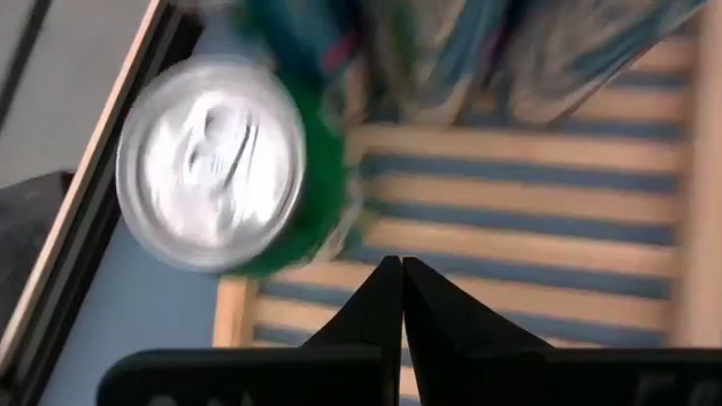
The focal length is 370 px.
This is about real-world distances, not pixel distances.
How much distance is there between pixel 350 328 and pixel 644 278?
194 millimetres

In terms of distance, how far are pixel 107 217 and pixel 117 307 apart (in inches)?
2.35

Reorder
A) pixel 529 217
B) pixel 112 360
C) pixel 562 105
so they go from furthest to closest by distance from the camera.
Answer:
pixel 112 360 > pixel 529 217 > pixel 562 105

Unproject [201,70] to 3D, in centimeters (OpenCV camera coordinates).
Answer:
(-4.3, -3.5, 10.0)

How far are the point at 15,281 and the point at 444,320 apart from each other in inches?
30.22

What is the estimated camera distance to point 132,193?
10.2 cm

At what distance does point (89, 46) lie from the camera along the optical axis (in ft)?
4.281

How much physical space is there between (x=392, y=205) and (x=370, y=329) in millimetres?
153

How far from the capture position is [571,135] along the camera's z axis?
0.652ft

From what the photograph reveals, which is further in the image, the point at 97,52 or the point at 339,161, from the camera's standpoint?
the point at 97,52

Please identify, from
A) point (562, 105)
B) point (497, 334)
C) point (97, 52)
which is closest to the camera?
point (497, 334)

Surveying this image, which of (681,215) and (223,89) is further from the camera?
(681,215)

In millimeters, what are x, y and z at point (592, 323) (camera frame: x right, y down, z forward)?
(122, 63, 191)

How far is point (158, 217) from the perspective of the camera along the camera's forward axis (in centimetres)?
10.1

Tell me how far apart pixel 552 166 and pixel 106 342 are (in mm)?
298

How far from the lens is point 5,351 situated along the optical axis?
0.776 feet

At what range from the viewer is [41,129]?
1.323 meters

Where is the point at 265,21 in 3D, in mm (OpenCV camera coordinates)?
(-28, -52, 107)

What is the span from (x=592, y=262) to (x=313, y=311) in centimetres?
15.6

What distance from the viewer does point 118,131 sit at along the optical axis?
23.9 centimetres

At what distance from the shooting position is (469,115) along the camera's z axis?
8.22 inches

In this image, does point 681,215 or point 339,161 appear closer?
point 339,161

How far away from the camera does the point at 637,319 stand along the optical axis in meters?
0.187
